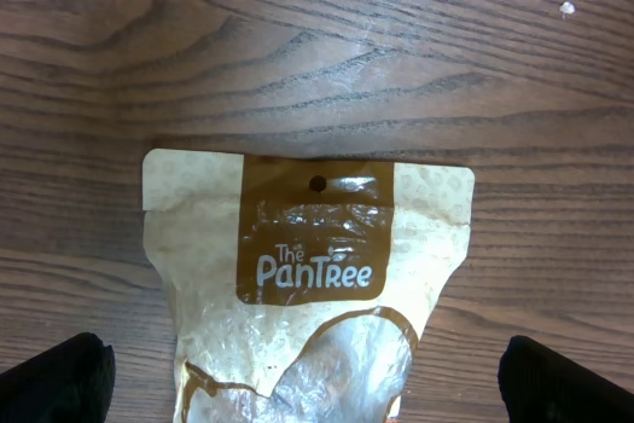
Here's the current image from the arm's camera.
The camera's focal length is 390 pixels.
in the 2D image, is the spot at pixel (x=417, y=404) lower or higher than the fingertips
Lower

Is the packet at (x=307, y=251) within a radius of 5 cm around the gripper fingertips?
Nope

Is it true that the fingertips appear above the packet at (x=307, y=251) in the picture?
Nope

